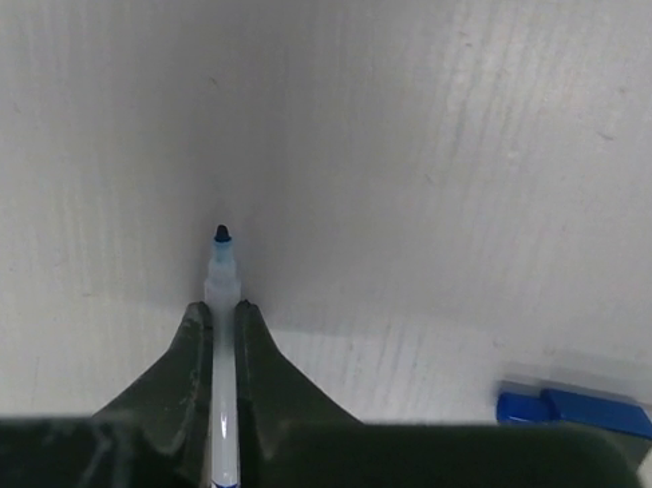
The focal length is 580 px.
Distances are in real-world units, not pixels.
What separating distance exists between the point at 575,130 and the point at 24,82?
12.3 cm

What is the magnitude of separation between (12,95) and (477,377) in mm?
138

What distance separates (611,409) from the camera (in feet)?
0.512

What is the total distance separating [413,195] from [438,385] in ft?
0.185

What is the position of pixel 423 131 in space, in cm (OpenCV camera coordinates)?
(2.1, -2.5, 13.1)

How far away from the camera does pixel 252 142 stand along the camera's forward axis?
132 mm

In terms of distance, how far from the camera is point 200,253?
146mm

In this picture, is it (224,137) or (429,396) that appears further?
(429,396)

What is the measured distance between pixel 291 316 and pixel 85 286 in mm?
57

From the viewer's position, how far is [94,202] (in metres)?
0.140

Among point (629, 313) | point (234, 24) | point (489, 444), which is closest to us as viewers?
point (489, 444)

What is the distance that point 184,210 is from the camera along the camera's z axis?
0.140 metres

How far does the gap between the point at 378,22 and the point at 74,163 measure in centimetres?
7.8

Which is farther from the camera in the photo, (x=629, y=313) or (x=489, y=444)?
(x=629, y=313)

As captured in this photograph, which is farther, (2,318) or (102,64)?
(2,318)

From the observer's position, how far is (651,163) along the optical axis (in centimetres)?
13.4

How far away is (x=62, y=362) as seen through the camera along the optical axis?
16.4cm

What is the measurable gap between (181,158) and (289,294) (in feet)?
0.147

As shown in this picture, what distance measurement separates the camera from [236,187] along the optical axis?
0.452 feet

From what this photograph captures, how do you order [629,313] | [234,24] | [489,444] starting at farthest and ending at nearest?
[629,313] → [234,24] → [489,444]

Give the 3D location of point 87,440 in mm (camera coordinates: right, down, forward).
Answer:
(-14, 12, 32)

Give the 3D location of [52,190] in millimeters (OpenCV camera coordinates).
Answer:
(-70, -14, 138)

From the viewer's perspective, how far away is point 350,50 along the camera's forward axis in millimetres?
123
